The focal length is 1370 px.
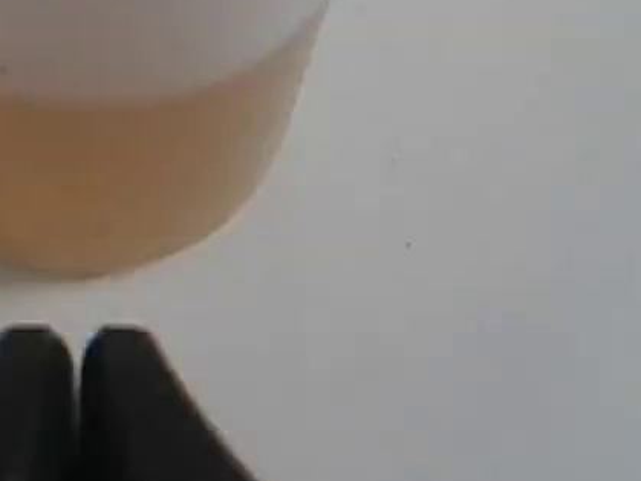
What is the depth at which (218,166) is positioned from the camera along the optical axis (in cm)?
20.9

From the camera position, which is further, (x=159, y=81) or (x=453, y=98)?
(x=453, y=98)

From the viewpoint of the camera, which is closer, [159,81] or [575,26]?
[159,81]

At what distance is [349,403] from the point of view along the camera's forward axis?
0.227 metres

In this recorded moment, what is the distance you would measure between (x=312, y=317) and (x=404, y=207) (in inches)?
1.09

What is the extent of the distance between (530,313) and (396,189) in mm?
30

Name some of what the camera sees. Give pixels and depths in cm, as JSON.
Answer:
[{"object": "liquid", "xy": [77, 158], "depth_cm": 18.7}]

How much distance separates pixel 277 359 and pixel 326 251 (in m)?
0.022

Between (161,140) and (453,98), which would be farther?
(453,98)

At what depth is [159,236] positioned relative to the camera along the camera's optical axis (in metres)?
0.219

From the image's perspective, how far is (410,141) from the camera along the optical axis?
251 mm

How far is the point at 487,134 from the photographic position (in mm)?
256

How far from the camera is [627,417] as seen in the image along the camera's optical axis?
23.7 centimetres

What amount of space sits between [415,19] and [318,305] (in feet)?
0.208

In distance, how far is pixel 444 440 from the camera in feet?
0.748

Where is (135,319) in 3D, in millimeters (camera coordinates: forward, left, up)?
(225, 30, -13)

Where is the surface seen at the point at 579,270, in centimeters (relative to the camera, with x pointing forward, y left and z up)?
(24.7, -4.3, -0.5)

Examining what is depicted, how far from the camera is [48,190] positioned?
0.642 ft
